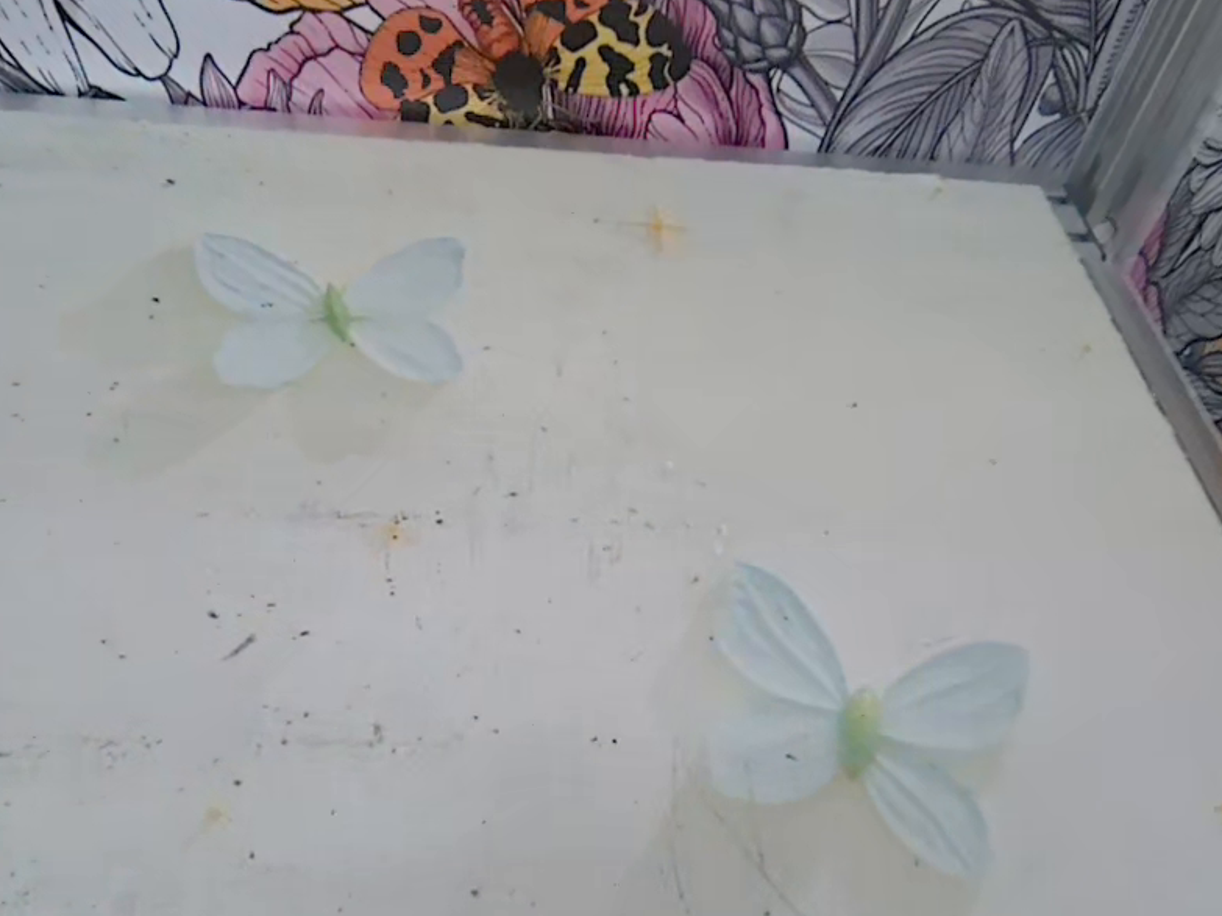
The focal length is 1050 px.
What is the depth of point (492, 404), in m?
0.385
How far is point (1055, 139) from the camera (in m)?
0.557
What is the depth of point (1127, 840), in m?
0.316
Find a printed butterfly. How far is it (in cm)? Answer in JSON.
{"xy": [490, 60], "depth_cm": 49.4}
